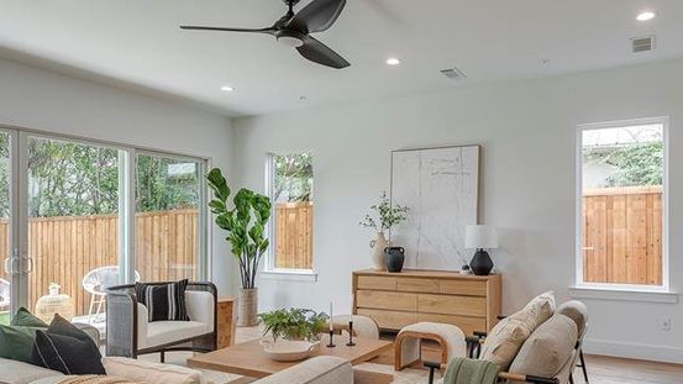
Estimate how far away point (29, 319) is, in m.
2.550
